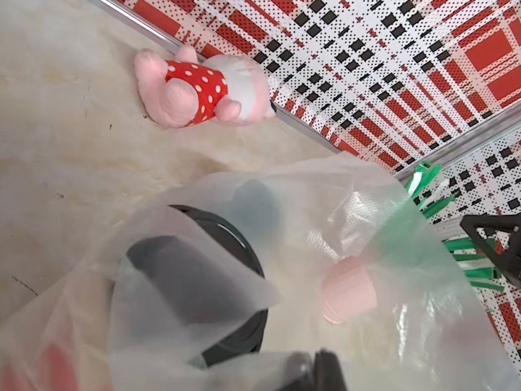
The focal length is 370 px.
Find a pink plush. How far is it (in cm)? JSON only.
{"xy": [192, 91], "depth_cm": 40.1}
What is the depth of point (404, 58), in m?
0.697
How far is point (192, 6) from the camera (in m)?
0.561
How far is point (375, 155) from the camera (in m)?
0.911
